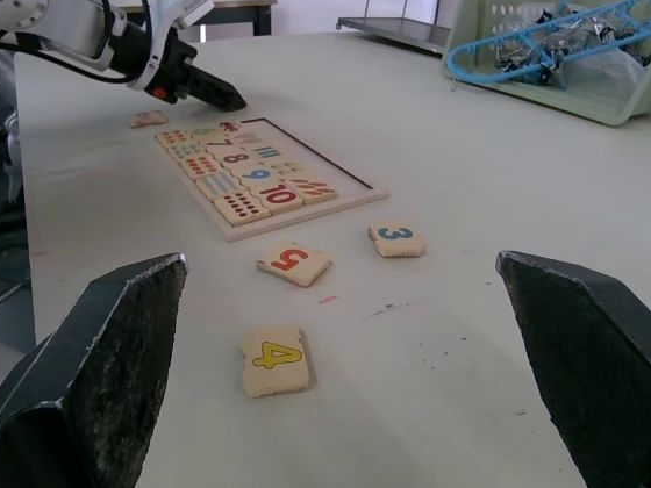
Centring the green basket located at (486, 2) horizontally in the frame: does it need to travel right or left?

left

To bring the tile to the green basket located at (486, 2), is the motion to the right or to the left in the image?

right

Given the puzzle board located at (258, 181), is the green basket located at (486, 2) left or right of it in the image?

right

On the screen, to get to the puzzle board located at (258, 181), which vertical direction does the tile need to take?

up

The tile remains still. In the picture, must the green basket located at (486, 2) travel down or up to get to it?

down

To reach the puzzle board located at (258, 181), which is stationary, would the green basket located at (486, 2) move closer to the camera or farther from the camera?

closer

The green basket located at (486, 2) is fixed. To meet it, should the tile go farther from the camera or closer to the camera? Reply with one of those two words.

farther

